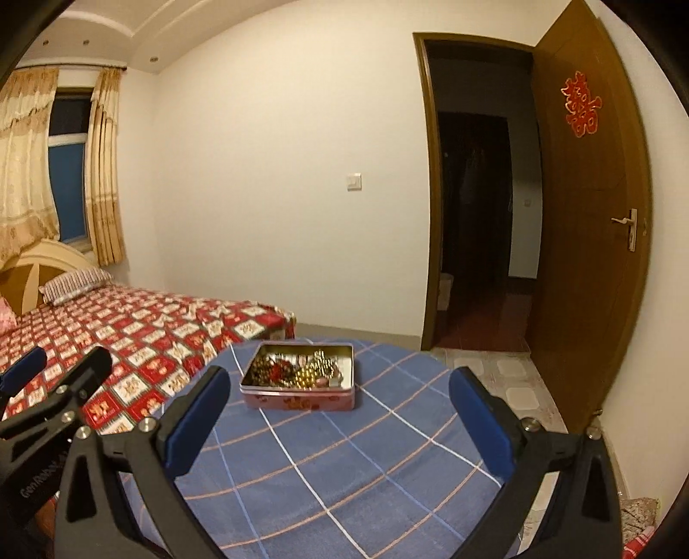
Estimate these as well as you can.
[INFO] farther one between the point at (531, 296) and the point at (119, 210): the point at (531, 296)
[INFO] farther item, the point at (274, 111) vs the point at (536, 238): the point at (536, 238)
[INFO] est. distance the point at (215, 132) to the point at (532, 130): 3.38 m
